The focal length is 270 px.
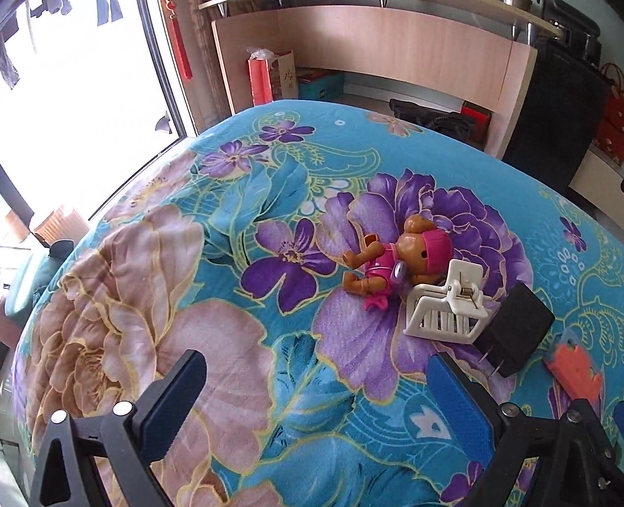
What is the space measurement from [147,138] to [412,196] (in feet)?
5.730

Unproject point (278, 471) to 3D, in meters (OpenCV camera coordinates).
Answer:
(-0.019, 0.117, 0.107)

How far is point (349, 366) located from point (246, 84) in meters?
1.386

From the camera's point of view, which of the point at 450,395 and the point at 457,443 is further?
the point at 457,443

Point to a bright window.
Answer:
[72, 100]

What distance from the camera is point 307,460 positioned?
0.364 feet

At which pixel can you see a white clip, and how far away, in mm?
(450,307), 131 mm

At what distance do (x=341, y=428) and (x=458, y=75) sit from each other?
4.467ft

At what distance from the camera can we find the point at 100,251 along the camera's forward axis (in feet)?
0.616

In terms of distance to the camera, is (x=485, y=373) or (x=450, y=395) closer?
(x=450, y=395)

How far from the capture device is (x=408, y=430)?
0.118 metres

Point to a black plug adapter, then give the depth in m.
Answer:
(515, 335), 0.123 m

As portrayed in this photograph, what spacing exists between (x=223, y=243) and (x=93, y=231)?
0.183 metres

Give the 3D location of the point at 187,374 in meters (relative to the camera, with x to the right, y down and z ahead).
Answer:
(-0.048, 0.046, 0.086)

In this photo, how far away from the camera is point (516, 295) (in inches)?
5.41

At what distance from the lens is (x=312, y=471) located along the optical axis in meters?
0.107

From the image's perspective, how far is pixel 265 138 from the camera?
0.974 feet

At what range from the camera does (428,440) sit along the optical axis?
112 mm

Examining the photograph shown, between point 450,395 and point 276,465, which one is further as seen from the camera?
point 276,465

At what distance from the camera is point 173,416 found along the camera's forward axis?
2.76 inches
